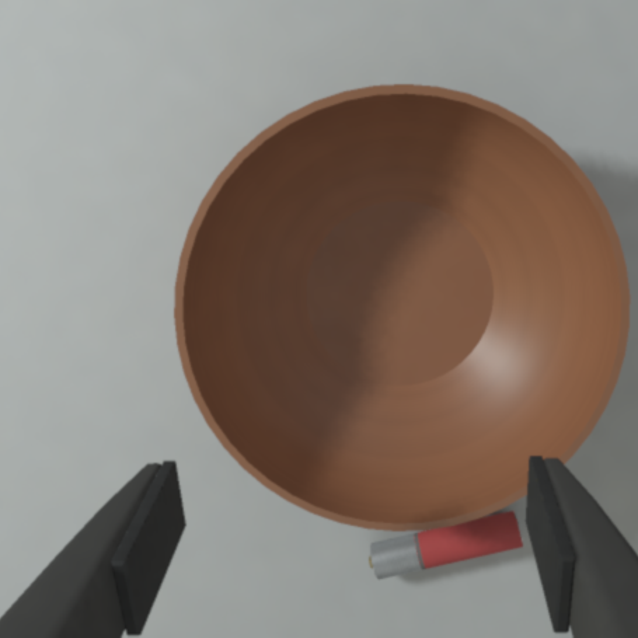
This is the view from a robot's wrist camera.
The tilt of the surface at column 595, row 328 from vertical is 22 degrees.
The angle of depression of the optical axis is 77 degrees.
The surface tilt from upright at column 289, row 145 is 23 degrees.
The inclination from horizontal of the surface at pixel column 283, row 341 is 38 degrees.
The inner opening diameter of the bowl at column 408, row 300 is 10.2 centimetres.
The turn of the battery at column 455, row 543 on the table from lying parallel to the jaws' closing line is 13 degrees.
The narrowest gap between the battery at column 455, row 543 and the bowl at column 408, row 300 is 2.7 centimetres.
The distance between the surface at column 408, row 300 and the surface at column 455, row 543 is 7.2 centimetres.
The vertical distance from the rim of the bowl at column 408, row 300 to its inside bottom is 3.4 centimetres.
